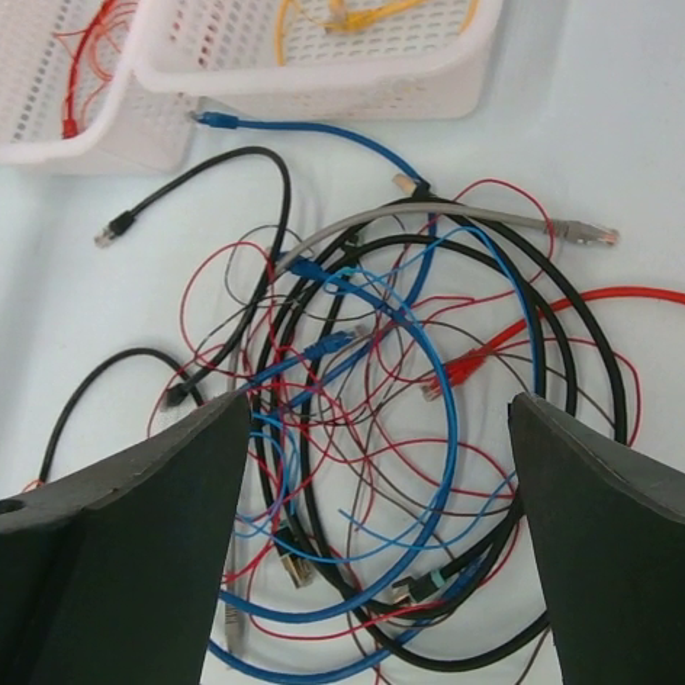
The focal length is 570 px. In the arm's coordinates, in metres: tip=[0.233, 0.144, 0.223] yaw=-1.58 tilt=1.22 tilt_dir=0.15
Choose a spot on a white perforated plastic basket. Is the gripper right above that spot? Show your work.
White perforated plastic basket: at (409, 67)
Going straight down, the gripper lands at: (526, 465)
Error right in the picture ≈ -0.026 m
Error up in the picture ≈ 0.203 m
Picture right, in the arm's axes = (cos(yaw), sin(yaw)) = (cos(-1.58), sin(-1.58)) = (-0.009, -1.000)
Picture up, in the arm's axes = (-sin(yaw), cos(yaw)) = (1.000, -0.009)
Move = error right × picture right + error up × picture up = -0.026 × (-0.009, -1.000) + 0.203 × (1.000, -0.009) = (0.203, 0.024) m
New position = tip + move = (0.233, 0.144) + (0.203, 0.024) = (0.436, 0.168) m
Distance to move = √(0.203² + 0.024²) = 0.204 m
Lined up (within 0.02 m)? 0.204 ≥ 0.02, so no
